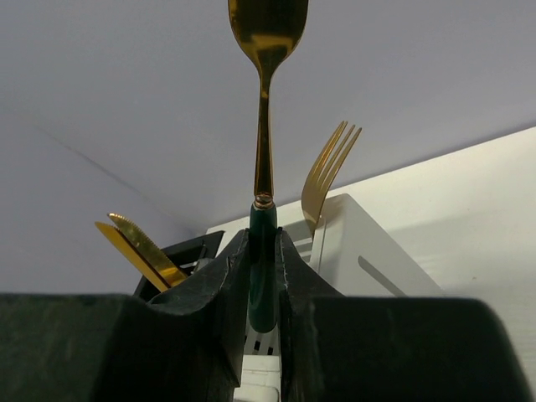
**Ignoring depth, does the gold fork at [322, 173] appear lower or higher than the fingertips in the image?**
higher

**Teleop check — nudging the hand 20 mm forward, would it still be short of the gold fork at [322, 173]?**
yes

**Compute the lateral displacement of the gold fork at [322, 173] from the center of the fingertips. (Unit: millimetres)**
30 mm right

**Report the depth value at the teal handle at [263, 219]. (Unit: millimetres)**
~128 mm

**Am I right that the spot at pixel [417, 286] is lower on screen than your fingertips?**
yes

